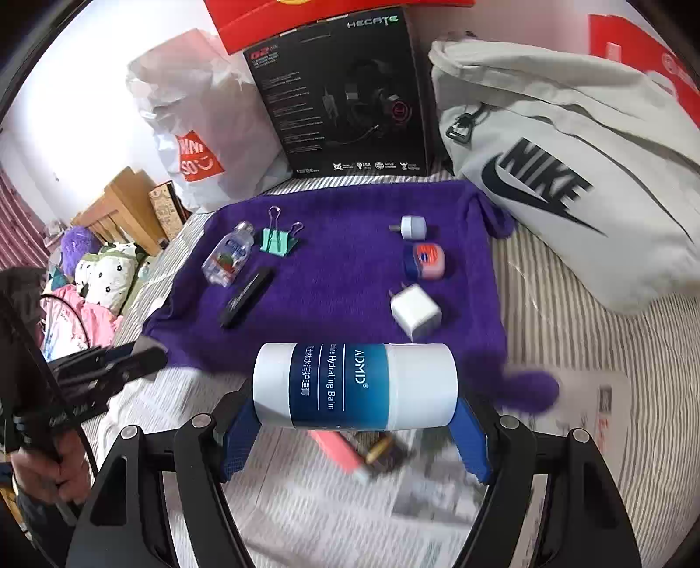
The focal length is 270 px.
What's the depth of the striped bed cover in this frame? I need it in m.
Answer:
0.182 m
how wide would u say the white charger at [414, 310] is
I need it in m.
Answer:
0.030 m
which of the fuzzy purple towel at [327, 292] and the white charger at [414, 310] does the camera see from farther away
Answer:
the fuzzy purple towel
